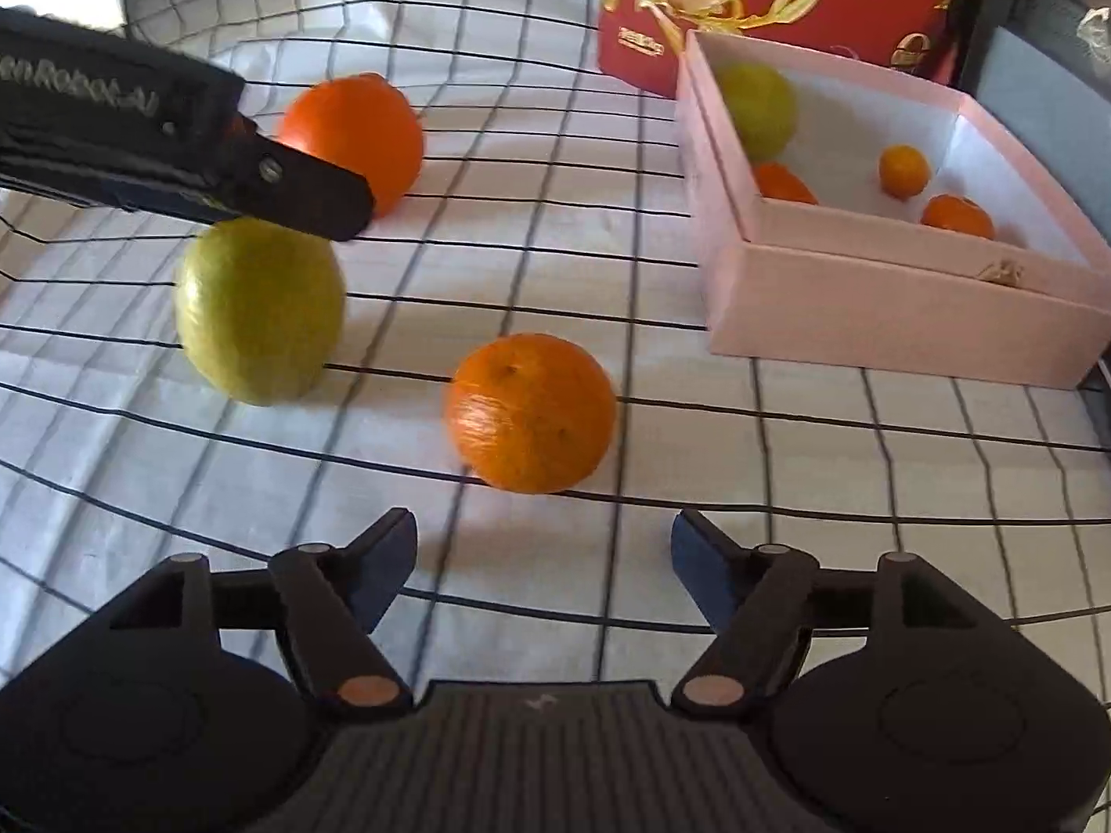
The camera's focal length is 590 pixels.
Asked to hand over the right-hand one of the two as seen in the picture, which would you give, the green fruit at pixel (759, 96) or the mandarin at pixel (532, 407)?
The green fruit
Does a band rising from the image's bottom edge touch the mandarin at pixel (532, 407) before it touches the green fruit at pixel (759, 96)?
Yes
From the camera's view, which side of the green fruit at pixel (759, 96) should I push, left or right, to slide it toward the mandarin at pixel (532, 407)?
Right
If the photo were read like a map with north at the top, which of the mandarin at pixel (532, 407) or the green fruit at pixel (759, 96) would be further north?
The green fruit
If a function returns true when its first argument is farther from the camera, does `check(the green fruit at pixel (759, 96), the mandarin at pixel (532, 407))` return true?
Yes
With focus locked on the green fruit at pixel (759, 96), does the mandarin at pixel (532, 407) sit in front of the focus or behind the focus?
In front of the focus
